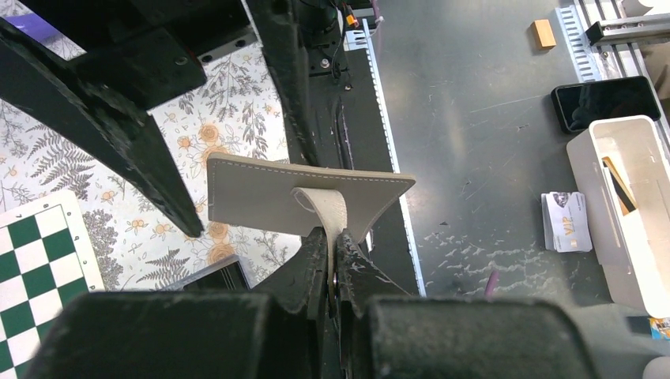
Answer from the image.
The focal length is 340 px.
Q: Can you tell if the spot at pixel <341, 120> is closer to the camera than the spot at pixel <215, 189>?
A: no
Q: For this image, determine the depth of the spot at pixel <630, 83>. A rough figure will do. Write numbers in words.
A: twenty-two inches
Q: How far is the spot at pixel <366, 114> from me, looking through this camera? A rough figure will do. Write numbers in words.
A: twenty-one inches
Q: Please report the distance between the lens and the spot at pixel <352, 125>. A rough figure will do. Write numbers in words.
A: twenty-one inches
Q: How far from the spot at pixel <429, 88> is the spot at pixel <215, 189>? A rough figure will do. Write numbers in words.
A: eighteen inches
